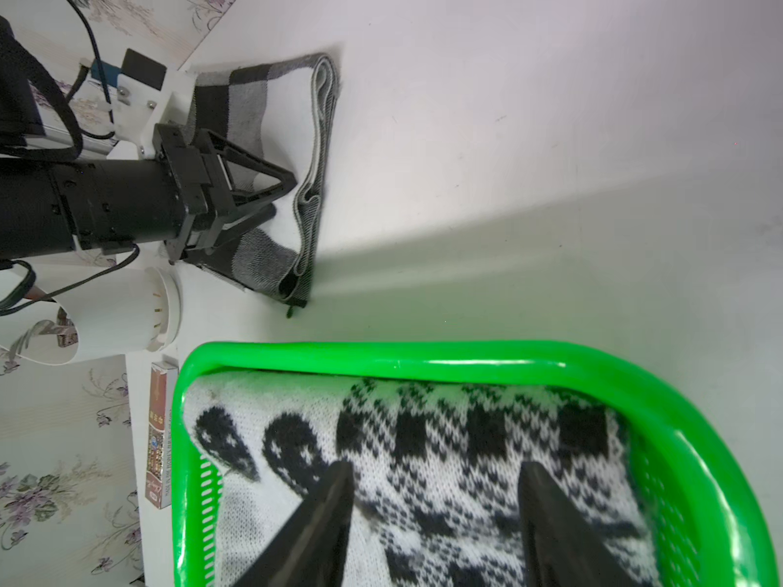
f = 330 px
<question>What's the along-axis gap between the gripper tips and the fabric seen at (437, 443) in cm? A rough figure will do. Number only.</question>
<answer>4</answer>
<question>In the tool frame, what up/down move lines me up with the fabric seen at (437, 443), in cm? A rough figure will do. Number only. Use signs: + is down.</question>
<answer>+4</answer>
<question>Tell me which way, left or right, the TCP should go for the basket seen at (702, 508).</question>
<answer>right</answer>
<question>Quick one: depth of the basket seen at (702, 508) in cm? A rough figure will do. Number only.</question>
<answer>11</answer>
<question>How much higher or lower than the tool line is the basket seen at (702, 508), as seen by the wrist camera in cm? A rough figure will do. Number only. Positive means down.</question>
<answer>+2</answer>
